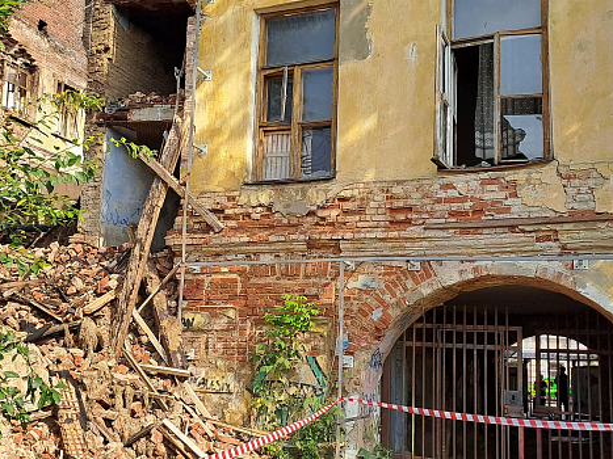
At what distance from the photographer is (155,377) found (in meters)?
8.70

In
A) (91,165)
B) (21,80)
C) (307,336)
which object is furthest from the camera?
(21,80)

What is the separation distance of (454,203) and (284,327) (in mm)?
2397

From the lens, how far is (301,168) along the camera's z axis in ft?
30.2

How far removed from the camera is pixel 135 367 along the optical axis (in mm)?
8496

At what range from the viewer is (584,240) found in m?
7.59

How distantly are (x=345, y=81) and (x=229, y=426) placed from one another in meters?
4.31

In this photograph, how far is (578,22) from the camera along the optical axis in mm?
7923

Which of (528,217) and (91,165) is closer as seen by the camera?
(91,165)

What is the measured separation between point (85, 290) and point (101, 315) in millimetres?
626

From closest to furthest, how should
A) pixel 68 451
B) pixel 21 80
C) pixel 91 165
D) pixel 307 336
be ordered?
pixel 91 165, pixel 68 451, pixel 307 336, pixel 21 80

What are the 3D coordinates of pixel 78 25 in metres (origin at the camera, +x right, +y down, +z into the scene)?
(-5.06, -4.52, 16.12)

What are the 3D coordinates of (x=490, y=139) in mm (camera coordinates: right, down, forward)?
(2077, -1017, 8338)

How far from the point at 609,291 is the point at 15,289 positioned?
7.15 metres

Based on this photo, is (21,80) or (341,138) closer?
(341,138)

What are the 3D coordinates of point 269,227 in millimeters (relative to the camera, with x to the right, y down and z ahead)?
(-450, -24, 8937)

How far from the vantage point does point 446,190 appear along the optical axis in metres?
8.19

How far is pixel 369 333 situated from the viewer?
8.31 meters

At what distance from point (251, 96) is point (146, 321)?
3184mm

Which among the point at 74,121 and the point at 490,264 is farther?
the point at 74,121

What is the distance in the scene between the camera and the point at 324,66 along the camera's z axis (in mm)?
9281

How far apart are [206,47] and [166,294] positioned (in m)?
3.30

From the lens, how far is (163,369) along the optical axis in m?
8.66
